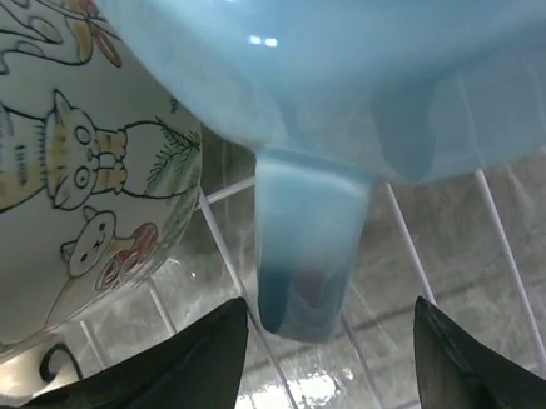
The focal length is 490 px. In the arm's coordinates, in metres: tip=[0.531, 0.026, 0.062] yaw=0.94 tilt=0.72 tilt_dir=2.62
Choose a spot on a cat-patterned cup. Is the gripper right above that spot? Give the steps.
Cat-patterned cup: pixel (69, 159)
Spot straight below the gripper: (327, 312)
Error right in the image ~ -0.035 m
Error up in the image ~ 0.043 m
Image right, in the arm's axes = (cos(yaw), sin(yaw)) = (cos(0.94), sin(0.94)) = (0.590, 0.808)
Image up, in the arm's axes = (-sin(yaw), cos(yaw)) = (-0.808, 0.590)
Move = error right * image right + error up * image up = -0.035 * (0.590, 0.808) + 0.043 * (-0.808, 0.590) = (-0.055, -0.003) m
New position = tip + move = (0.531, 0.026) + (-0.055, -0.003) = (0.476, 0.023) m
Length of the move = sqrt((-0.055)**2 + (-0.003)**2) = 0.055 m
Lined up (within 0.02 m)? 0.055 >= 0.02, so no
